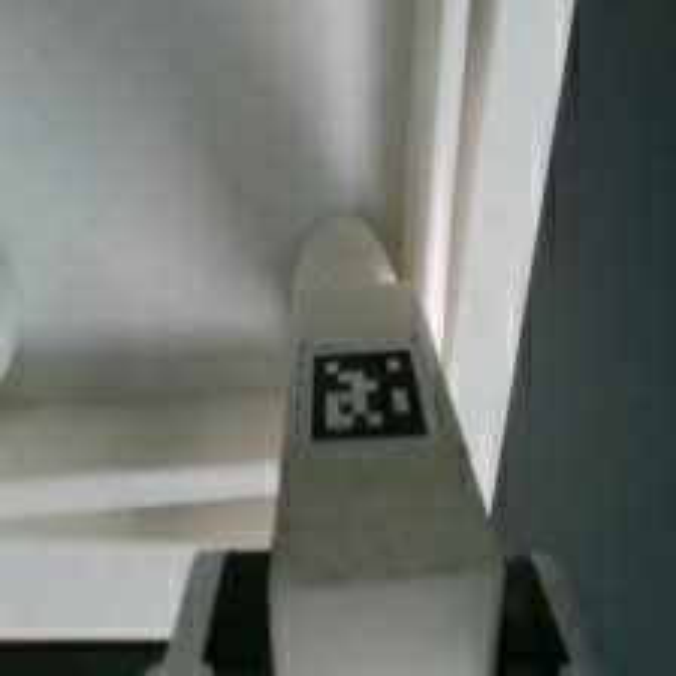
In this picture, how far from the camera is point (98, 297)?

The depth is 15 centimetres.

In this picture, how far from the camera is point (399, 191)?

The depth is 16 centimetres.

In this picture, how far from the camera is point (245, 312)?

The depth is 16 centimetres.

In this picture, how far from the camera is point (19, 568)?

The depth is 14 centimetres.

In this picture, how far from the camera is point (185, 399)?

The depth is 16 centimetres.

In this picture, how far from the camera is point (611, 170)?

The depth is 17 centimetres.

